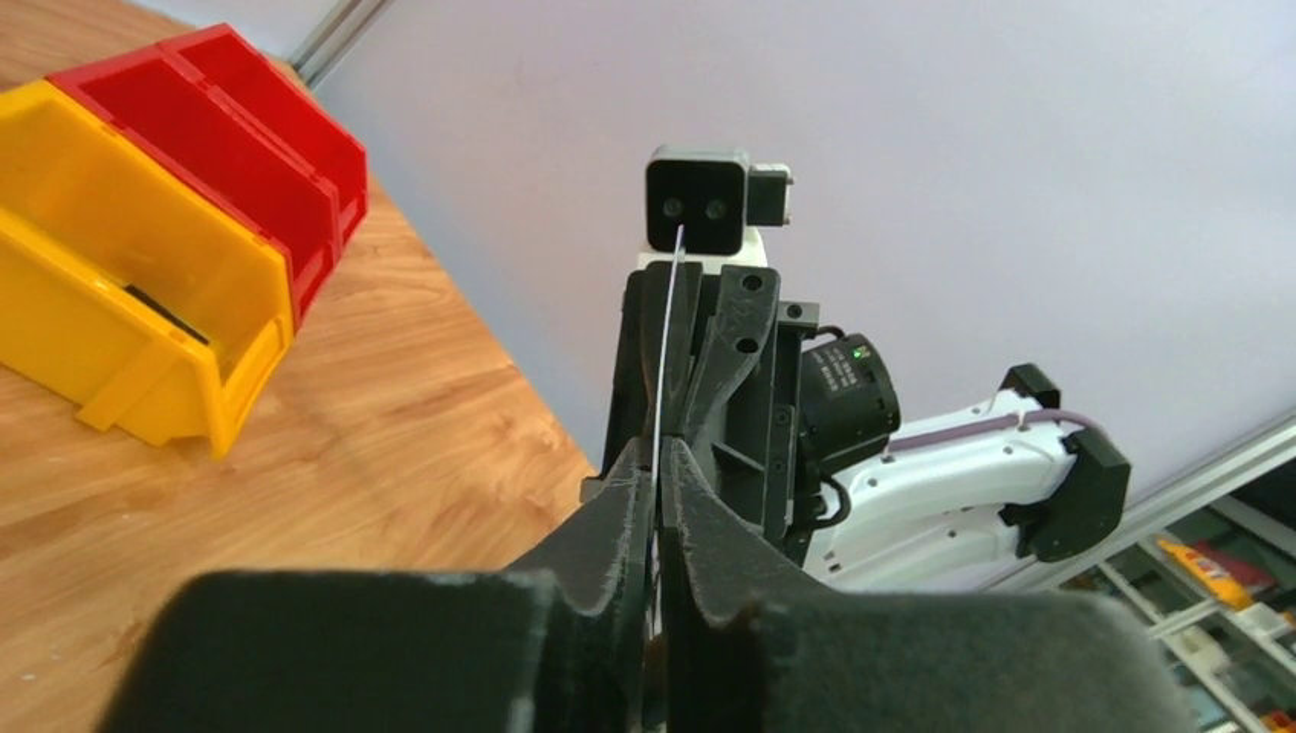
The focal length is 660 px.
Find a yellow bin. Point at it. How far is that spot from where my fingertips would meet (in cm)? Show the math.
Where the fingertips would meet: at (653, 450), depth ≈ 14.9 cm
Yellow bin: at (145, 312), depth ≈ 30.6 cm
Forward = object depth - fingertip depth = 30.6 - 14.9 = 15.7 cm
Right of the fingertips ≈ -23.9 cm
Down from the fingertips ≈ -4.6 cm
Distance = sqrt(forward^2 + right^2 + down^2) = sqrt(15.7^2 + (-23.9)^2 + (-4.6)^2) = 29.0 cm
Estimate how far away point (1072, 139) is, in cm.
67.4
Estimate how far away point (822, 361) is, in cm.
32.9
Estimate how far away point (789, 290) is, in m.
0.753
